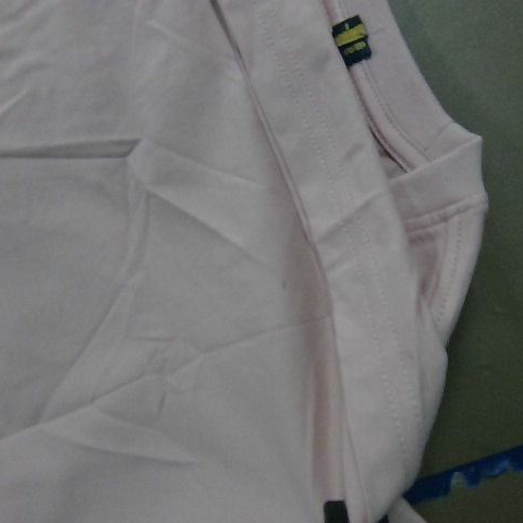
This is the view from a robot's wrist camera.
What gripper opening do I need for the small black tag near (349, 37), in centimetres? 1.2
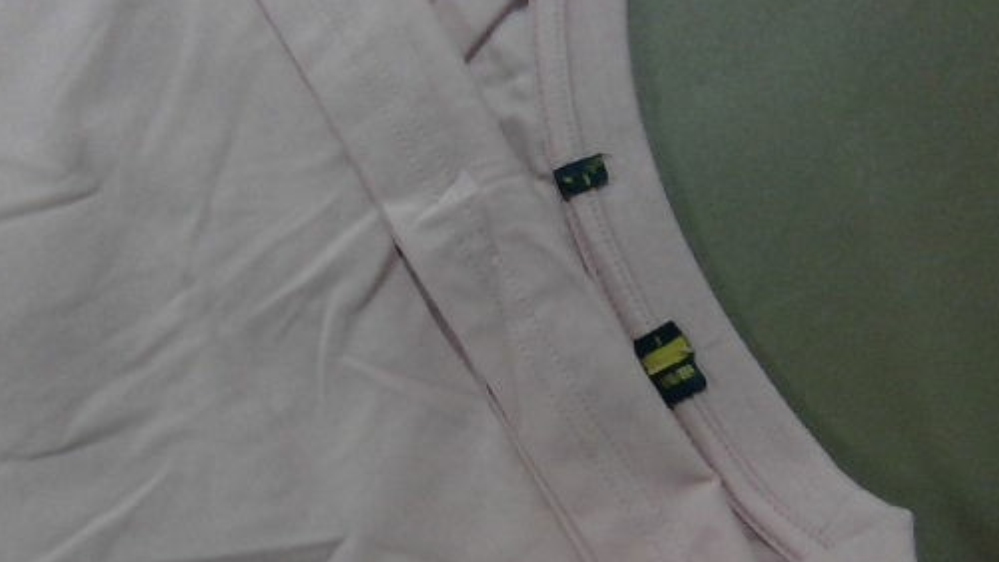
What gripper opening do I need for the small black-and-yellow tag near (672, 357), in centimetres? 1.2
